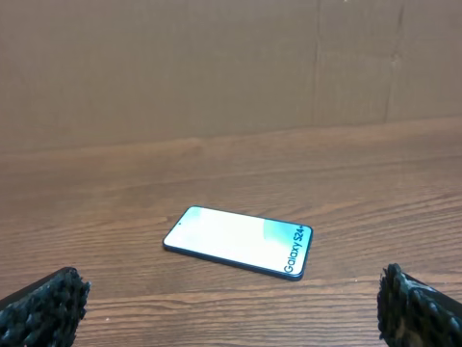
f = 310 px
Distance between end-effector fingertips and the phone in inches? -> 9.7
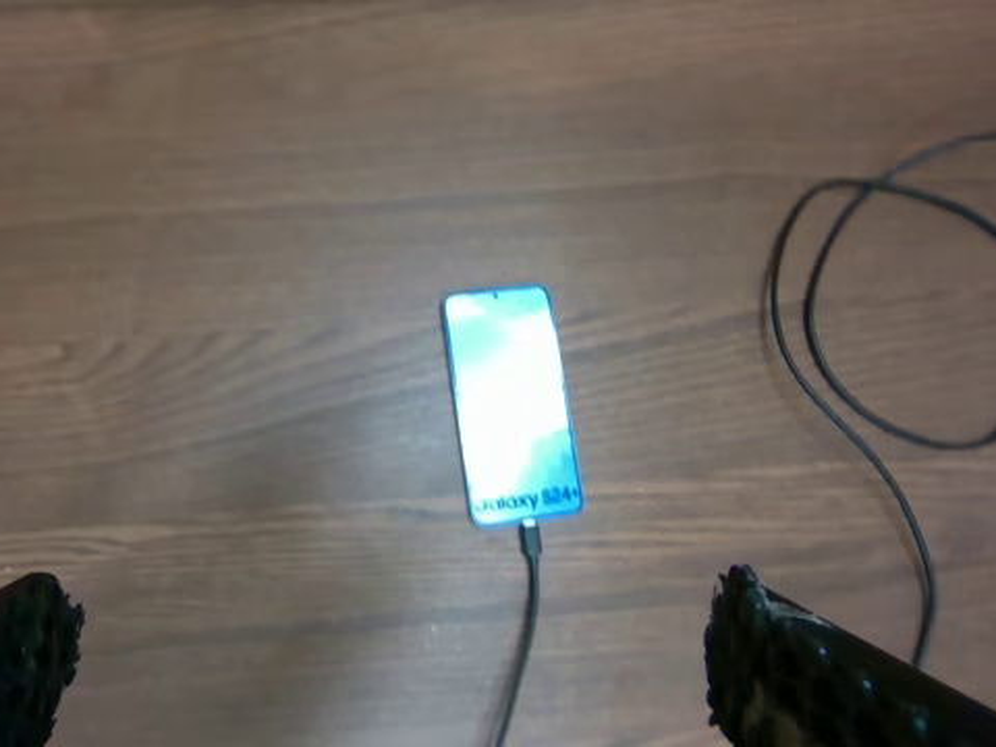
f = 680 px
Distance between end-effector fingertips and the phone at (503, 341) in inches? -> 14.9
